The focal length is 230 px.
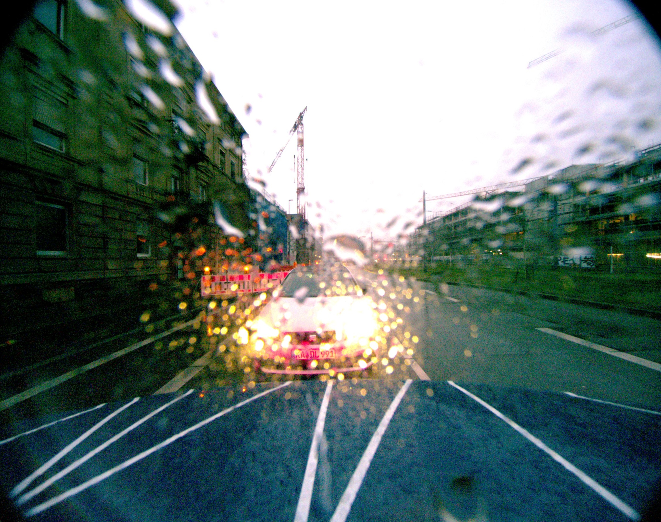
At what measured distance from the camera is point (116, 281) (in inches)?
394

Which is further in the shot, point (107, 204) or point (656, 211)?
point (656, 211)

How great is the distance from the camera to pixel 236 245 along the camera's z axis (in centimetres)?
2295

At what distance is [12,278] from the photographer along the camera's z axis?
6.86m

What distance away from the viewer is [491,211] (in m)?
69.1

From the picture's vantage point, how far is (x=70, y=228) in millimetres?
8451

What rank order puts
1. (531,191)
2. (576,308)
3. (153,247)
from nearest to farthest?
(576,308)
(153,247)
(531,191)

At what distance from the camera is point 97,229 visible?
30.5ft

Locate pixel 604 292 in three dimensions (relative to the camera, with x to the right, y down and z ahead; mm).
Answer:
(12318, 1300, 10505)

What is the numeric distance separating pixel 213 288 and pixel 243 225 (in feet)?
49.6

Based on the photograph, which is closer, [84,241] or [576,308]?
[576,308]

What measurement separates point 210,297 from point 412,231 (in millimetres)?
28163

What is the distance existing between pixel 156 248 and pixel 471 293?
51.1 ft

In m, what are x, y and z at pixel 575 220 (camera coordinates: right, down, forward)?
(46.84, -8.31, 44.55)

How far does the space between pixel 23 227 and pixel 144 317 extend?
4.50 meters

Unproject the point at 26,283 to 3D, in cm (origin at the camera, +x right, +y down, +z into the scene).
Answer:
(-940, 60, 713)

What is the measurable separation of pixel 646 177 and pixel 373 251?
48210 millimetres

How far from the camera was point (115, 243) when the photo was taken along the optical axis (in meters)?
9.97

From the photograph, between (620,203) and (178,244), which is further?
(620,203)

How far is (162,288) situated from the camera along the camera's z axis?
12504mm

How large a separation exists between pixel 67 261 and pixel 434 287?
50.9 feet

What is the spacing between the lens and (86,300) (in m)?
8.78

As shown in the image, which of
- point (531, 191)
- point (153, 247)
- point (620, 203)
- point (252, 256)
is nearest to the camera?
point (153, 247)
